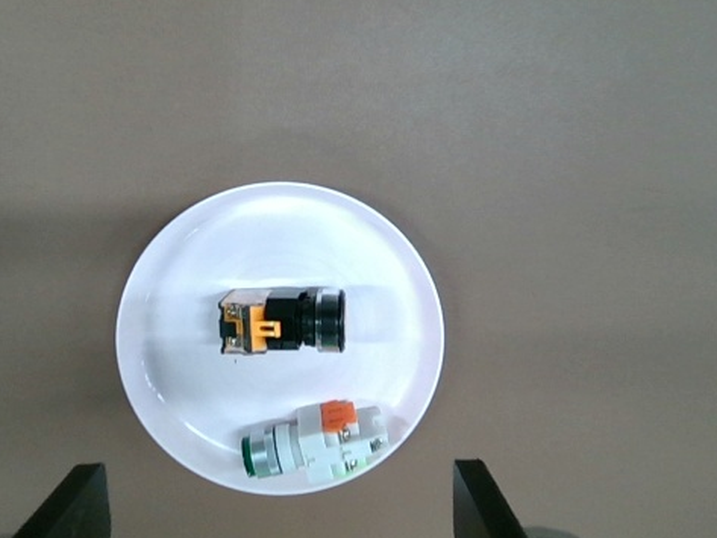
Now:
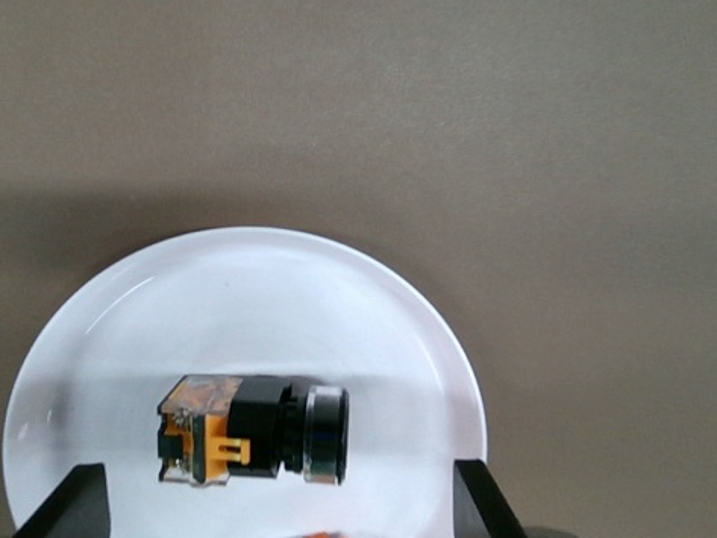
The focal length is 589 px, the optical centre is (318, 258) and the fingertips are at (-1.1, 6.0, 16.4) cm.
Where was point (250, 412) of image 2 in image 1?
[279, 304]
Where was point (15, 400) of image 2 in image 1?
[123, 306]
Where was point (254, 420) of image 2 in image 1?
[282, 309]
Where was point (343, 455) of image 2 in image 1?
[342, 331]
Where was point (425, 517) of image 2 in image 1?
[405, 386]
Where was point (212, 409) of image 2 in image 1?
[254, 303]
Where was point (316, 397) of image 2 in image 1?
[322, 296]
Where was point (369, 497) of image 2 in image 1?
[365, 374]
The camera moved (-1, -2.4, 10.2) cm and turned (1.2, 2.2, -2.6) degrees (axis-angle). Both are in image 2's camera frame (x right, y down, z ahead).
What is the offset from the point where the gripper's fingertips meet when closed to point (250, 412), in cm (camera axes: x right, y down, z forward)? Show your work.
Same point in image 1: (279, 304)
Lens distortion: small
Without the rotation = (279, 304) rotated by (-1.2, -2.2, 2.6) degrees = (254, 314)
Shift in y = 314 - 412 = -98 px
Pixels from centre = 314 - 258 = 56 px
Depth = (focal length * move down - pixels from centre * move ahead) / shift = (589 * (-2.4) - 56 * 10.2) / (-98) = (-1413.6 - 571.2) / (-98) = -1984.8 / (-98) = 20.3 cm
Right of the camera = (x - centre x) * depth / focal length = (250 - 318) * 20.3 / 589 = -2.3 cm
Down from the camera = (y - centre y) * depth / focal length = (412 - 258) * 20.3 / 589 = 5.3 cm
Offset = (right, down, depth) - fingertips = (-2.3, 5.3, 20.3) - (-1.1, 6.0, 16.4) = (-1.2, -0.7, 3.9) cm
Is that point where the fingertips would close? no
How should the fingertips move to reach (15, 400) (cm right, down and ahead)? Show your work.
Same point in image 1: (123, 306)
Lens distortion: small
Without the rotation = (123, 306) rotated by (-1.2, -2.2, 2.6) degrees = (95, 310)
Shift in y = 310 - 400 = -90 px
Pixels from centre = 310 - 258 = 52 px
Depth = (focal length * move down - pixels from centre * move ahead) / shift = (589 * (-2.4) - 52 * 10.2) / (-90) = (-1413.6 - 530.4) / (-90) = -1944 / (-90) = 21.6 cm
Right of the camera = (x - centre x) * depth / focal length = (15 - 318) * 21.6 / 589 = -11.1 cm
Down from the camera = (y - centre y) * depth / focal length = (400 - 258) * 21.6 / 589 = 5.2 cm
Offset = (right, down, depth) - fingertips = (-11.1, 5.2, 21.6) - (-1.1, 6.0, 16.4) = (-10.0, -0.8, 5.2) cm
Is that point where the fingertips would close? no
